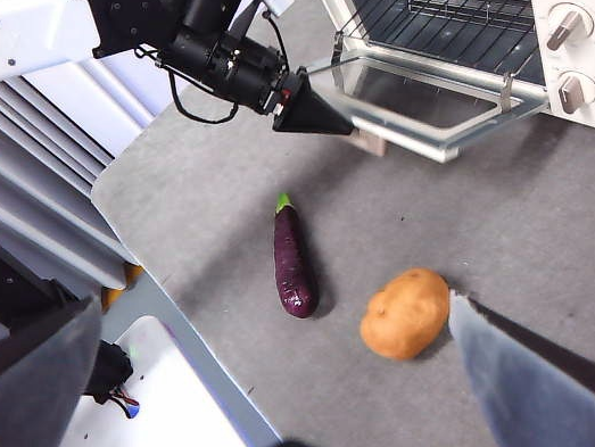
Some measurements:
With point column 449, row 88 set to zero depth, point column 313, row 46 sits at 219 millimeters.
The distance between the camera and point column 100, row 406 comes out to 619 millimeters.
Compared with the white tray at pixel column 179, row 422, point column 156, row 89 is farther from the lens by 997 millimeters.
Of point column 279, row 435 and point column 93, row 117, the more remote from the camera is point column 93, row 117.
Relative to the camera, the eggplant at pixel column 292, row 263 sits at a depth of 565 millimeters.
The camera is separated from point column 329, row 392 by 502 millimeters.
The direct distance between point column 156, row 89 and the white tray at pixel column 179, row 422 works out to 1218 millimeters.
